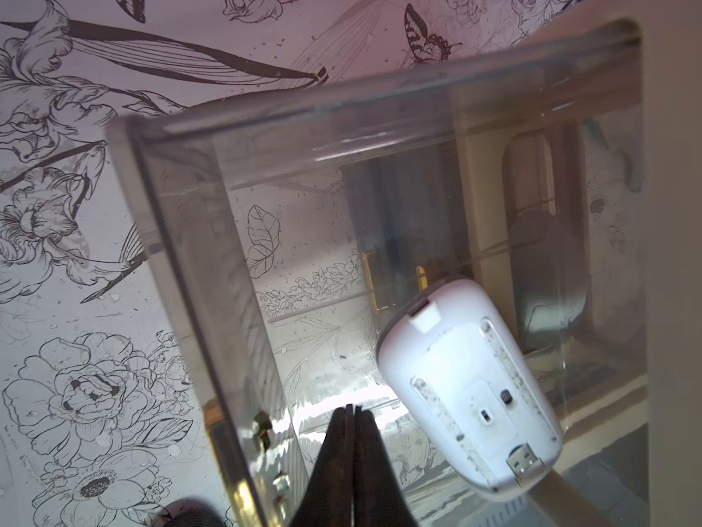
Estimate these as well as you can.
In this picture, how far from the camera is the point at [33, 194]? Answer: Approximately 22.5 centimetres.
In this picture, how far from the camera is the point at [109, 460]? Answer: Approximately 26.7 centimetres.
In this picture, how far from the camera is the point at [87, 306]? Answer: Approximately 24.5 centimetres.
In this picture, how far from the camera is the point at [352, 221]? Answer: Approximately 29.3 centimetres.
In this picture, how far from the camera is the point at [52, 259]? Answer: Approximately 23.4 centimetres.
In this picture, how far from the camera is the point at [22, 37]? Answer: Approximately 21.0 centimetres.
